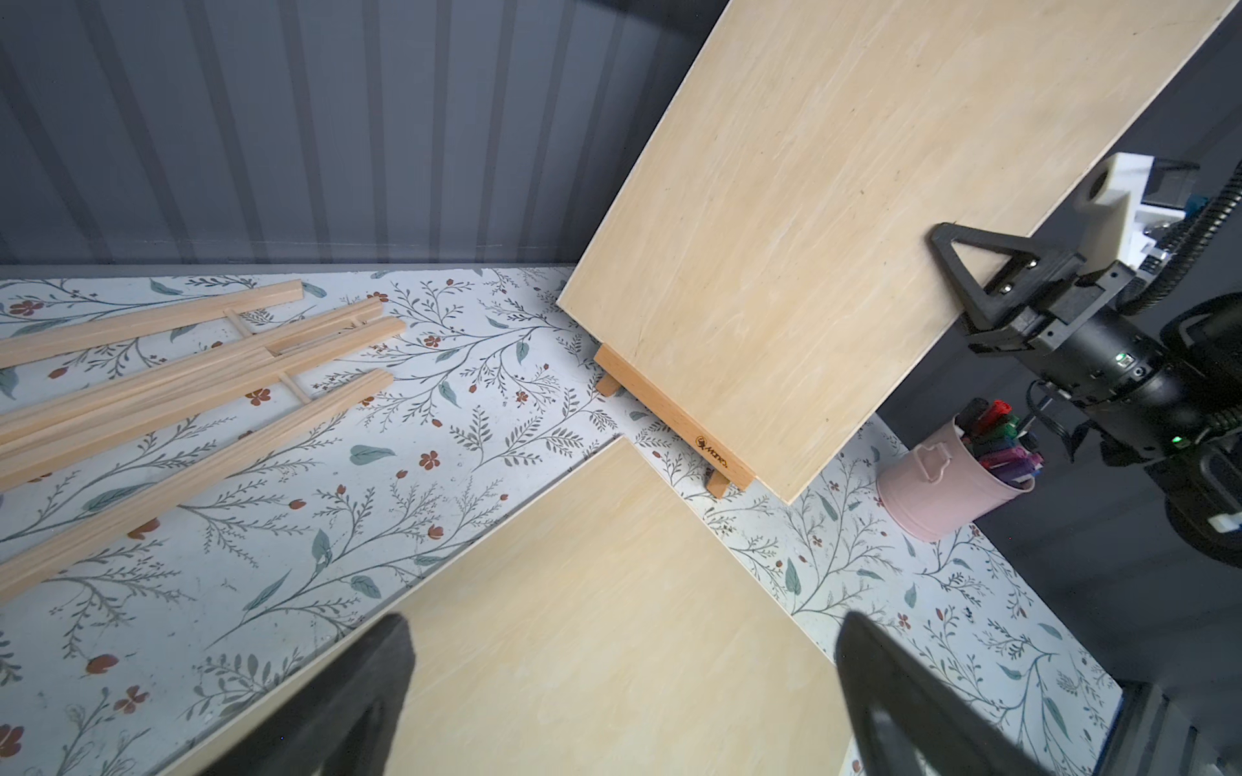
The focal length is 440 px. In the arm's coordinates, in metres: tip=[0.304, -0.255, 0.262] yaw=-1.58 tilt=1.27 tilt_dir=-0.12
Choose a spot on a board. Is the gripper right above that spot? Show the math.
Board: pixel (610, 653)
Going straight down, the gripper lands at: (489, 769)
Gap right in the image ≈ 0.073 m
Gap up in the image ≈ 0.064 m
Image right, in the arm's axes = (cos(yaw), sin(yaw)) = (cos(-1.58), sin(-1.58)) = (-0.009, -1.000)
Image up, in the arm's axes = (-sin(yaw), cos(yaw)) = (1.000, -0.009)
Move = gap right × image right + gap up × image up = 0.073 × (-0.009, -1.000) + 0.064 × (1.000, -0.009) = (0.063, -0.074) m
Goal = tip + move = (0.304, -0.255) + (0.063, -0.074) = (0.367, -0.329) m
Length of the move = √(0.063² + (-0.074)²) = 0.097 m
Lined up (within 0.02 m)? 0.097 ≥ 0.02, so no
